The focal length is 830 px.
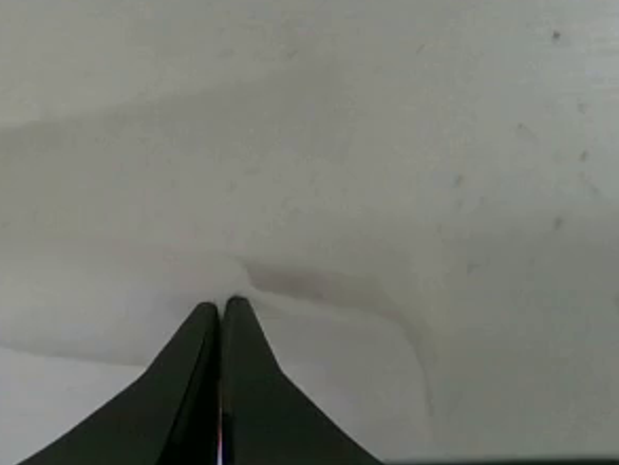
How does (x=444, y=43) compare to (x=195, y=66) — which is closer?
(x=444, y=43)

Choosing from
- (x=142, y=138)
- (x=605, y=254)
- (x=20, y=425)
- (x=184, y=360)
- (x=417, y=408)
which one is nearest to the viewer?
(x=184, y=360)

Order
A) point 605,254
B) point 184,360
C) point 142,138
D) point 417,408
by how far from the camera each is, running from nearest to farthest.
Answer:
point 184,360
point 605,254
point 417,408
point 142,138

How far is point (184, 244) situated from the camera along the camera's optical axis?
0.249m

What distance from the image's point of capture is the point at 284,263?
0.781 feet

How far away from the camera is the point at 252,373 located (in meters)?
0.107

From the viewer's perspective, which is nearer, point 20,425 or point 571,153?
point 571,153

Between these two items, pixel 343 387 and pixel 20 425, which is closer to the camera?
pixel 343 387

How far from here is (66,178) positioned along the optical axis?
0.263 meters

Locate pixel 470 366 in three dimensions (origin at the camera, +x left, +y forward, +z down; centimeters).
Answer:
(-4.2, 22.1, 3.5)

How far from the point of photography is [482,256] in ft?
0.713

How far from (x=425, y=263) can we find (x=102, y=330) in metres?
0.105

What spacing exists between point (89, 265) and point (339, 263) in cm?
8.4

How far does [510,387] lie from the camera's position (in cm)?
21.8

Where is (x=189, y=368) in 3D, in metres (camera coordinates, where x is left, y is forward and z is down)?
(0.016, 0.109, 0.018)

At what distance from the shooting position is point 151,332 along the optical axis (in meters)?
0.254

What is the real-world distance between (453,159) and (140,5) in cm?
10.6

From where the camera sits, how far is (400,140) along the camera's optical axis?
0.222m

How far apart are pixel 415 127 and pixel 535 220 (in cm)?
3.9

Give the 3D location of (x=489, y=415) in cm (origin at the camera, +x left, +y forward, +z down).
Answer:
(-4.6, 22.0, 4.7)

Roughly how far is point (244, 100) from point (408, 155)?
0.167 ft

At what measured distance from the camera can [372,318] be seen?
9.04 inches

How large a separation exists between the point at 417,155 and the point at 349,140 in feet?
0.063
